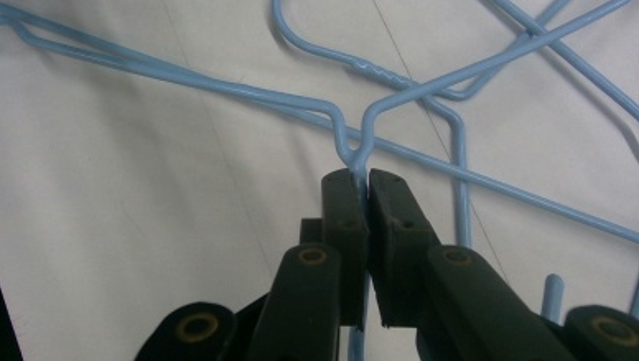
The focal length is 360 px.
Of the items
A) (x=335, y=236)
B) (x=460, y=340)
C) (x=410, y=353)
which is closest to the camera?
(x=460, y=340)

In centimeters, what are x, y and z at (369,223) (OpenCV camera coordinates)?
(1.3, 1.1, 9.1)

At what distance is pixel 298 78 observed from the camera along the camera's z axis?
16.3 cm

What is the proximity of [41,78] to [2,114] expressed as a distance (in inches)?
0.92

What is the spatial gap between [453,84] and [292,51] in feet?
0.247

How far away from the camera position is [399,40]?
16.5 centimetres

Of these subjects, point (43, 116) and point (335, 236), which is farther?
point (43, 116)

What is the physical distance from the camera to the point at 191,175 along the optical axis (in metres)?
0.159

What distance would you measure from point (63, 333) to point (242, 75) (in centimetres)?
13.5

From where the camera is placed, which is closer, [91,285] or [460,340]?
[460,340]

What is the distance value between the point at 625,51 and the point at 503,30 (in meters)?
0.058

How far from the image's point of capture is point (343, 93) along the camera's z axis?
162 mm

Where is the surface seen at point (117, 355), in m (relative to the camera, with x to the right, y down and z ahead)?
(-0.085, 0.073, 0.151)

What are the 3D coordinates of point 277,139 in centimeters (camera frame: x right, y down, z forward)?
(-1.9, -1.8, 16.0)

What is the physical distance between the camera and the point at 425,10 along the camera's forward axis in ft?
0.546

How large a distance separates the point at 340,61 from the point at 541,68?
0.305 feet

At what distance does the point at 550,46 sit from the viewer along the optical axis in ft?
0.537

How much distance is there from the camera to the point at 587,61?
0.163m

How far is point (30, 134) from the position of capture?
16.2 centimetres

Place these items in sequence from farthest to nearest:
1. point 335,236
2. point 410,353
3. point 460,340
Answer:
point 410,353, point 335,236, point 460,340

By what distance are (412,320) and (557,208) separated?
11.7 centimetres

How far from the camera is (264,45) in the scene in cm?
16.5

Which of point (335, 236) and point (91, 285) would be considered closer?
point (335, 236)
